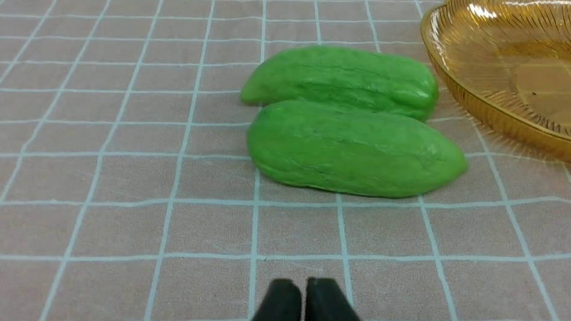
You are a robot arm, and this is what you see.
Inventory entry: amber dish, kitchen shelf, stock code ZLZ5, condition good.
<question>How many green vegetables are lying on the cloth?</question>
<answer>There are two green vegetables on the cloth.</answer>
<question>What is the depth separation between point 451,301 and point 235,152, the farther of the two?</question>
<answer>My estimate is 3.4in.</answer>
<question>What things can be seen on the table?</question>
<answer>Two green vegetables, an amber dish, a checked cloth</answer>
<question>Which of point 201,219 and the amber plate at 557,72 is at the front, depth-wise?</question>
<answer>Point 201,219 is the nearer one.</answer>
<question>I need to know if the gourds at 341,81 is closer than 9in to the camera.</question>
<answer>No.</answer>
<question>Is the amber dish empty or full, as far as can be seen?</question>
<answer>The part of the dish in view is empty.</answer>
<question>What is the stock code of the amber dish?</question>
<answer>ZLZ5</answer>
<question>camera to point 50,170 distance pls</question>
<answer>It's roughly 13.0in from the lens.</answer>
